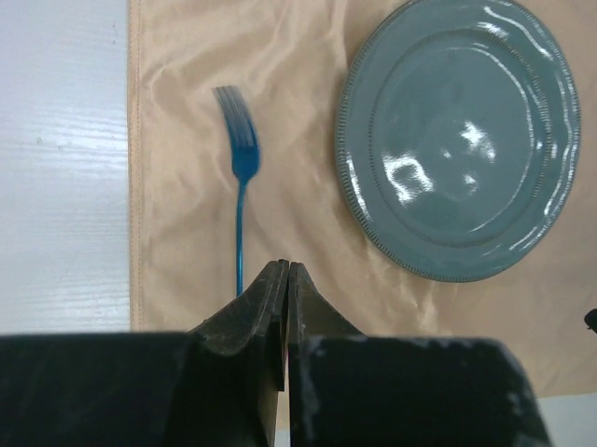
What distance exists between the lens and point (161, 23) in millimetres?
229

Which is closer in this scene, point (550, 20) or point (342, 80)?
point (342, 80)

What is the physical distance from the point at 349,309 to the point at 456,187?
5.13 inches

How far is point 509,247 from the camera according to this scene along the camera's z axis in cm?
30.4

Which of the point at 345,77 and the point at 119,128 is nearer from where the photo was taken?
the point at 119,128

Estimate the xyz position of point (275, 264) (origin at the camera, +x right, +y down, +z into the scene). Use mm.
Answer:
(-10, 14, 133)

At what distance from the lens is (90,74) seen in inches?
8.74

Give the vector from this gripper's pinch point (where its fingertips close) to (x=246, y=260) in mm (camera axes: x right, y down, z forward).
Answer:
(-35, 7, 111)

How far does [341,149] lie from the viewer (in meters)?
0.250

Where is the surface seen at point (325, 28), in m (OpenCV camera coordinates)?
(0.016, -0.140, 0.256)

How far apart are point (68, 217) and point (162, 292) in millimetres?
76

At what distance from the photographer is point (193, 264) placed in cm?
25.1

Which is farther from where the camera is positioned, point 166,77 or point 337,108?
point 337,108

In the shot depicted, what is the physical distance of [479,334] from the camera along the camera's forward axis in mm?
325

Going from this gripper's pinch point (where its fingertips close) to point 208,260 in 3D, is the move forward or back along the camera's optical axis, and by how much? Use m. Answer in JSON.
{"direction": "forward", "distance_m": 0.104}

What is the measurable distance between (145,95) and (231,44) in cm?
6.6

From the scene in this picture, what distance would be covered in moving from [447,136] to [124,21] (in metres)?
0.239

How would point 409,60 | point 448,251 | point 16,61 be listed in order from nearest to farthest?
point 16,61 < point 409,60 < point 448,251

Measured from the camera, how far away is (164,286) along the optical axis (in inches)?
9.76

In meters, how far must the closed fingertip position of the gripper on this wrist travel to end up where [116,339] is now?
0.117

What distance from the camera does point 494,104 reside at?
293 mm

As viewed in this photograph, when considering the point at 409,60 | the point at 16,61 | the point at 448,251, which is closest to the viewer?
the point at 16,61

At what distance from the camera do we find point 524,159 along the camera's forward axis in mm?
307

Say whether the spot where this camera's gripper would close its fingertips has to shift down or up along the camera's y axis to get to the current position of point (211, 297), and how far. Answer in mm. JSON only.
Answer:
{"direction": "down", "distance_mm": 34}

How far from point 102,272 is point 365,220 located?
18.0 centimetres

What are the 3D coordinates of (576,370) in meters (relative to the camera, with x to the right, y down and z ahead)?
(0.275, 0.144, 0.362)
